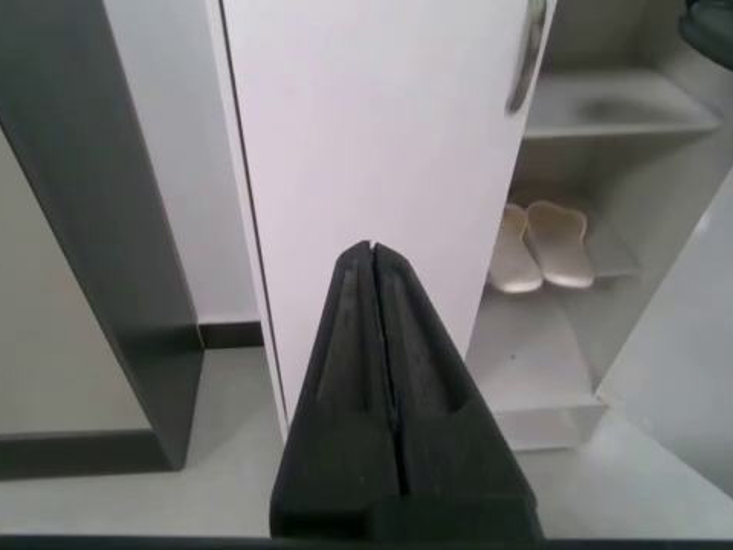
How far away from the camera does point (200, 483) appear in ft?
2.837

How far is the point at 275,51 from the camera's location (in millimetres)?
408

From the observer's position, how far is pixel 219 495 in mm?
852

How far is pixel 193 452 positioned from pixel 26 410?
0.299 m

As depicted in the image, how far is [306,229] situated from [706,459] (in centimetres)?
66.0

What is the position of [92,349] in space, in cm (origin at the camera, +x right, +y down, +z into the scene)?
(-35.3, 9.5, 62.2)

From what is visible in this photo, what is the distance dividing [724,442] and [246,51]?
768mm

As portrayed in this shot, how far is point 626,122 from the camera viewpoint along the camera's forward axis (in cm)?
59.0

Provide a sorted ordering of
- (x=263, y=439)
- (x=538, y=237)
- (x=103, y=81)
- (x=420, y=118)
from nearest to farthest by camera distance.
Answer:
(x=420, y=118)
(x=103, y=81)
(x=538, y=237)
(x=263, y=439)

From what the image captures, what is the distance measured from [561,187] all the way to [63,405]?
2.807ft

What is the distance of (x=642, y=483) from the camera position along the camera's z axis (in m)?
0.911

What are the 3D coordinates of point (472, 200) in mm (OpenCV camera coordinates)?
(108, -77, 534)

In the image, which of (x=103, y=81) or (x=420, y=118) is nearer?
(x=420, y=118)

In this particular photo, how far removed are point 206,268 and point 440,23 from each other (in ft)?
2.179

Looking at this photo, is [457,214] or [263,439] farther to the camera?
[263,439]

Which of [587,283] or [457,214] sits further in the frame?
[587,283]

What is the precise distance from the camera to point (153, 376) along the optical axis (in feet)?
2.467

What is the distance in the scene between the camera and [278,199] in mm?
503

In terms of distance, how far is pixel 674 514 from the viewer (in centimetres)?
88.1

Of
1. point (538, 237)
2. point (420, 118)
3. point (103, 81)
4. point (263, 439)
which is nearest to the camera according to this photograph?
point (420, 118)

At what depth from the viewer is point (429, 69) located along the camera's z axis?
435 millimetres

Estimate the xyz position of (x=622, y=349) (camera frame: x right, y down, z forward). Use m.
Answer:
(0.371, 0.109, 0.763)

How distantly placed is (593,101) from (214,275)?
0.684 meters
